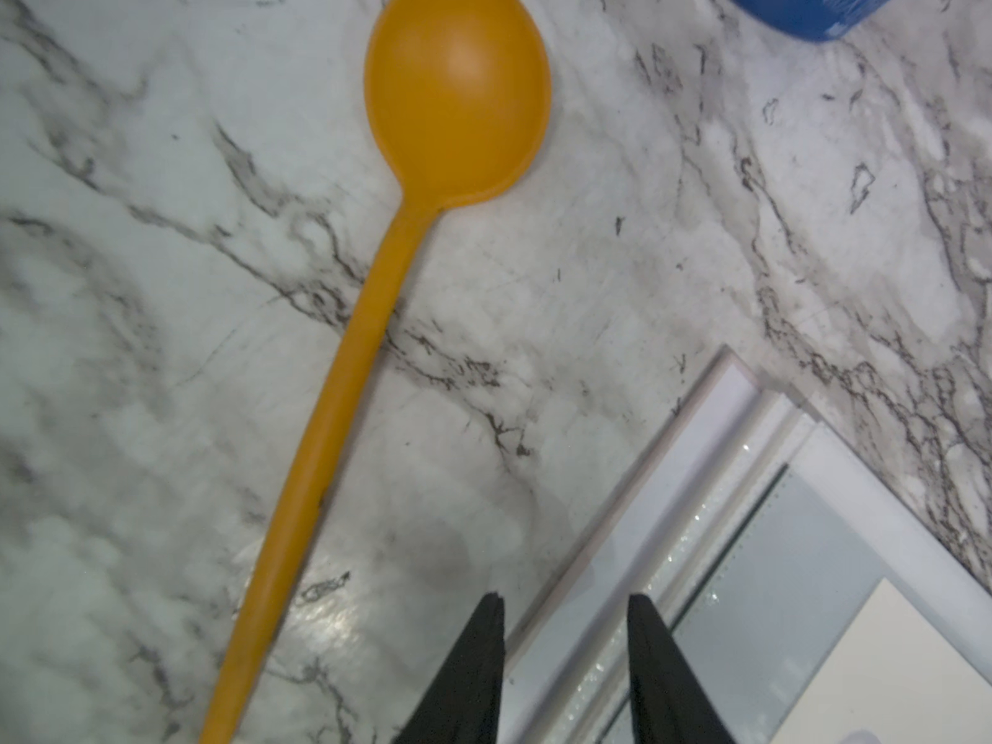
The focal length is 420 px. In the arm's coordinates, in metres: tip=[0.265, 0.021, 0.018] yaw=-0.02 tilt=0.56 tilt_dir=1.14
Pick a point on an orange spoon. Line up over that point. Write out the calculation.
Orange spoon: at (459, 97)
Where the gripper would land: (550, 597)
Offset right in the picture ≈ -0.022 m
Offset up in the picture ≈ 0.111 m
Picture right, in the arm's axes = (cos(yaw), sin(yaw)) = (cos(-0.02), sin(-0.02)) = (1.000, -0.020)
Picture up, in the arm's axes = (-sin(yaw), cos(yaw)) = (0.020, 1.000)
Move = offset right × picture right + offset up × picture up = -0.022 × (1.000, -0.020) + 0.111 × (0.020, 1.000) = (-0.020, 0.111) m
Goal = tip + move = (0.265, 0.021) + (-0.020, 0.111) = (0.245, 0.132) m
Length of the move = √((-0.020)² + 0.111²) = 0.113 m
Lined up before moving (within 0.02 m)? 0.113 ≥ 0.02, so no
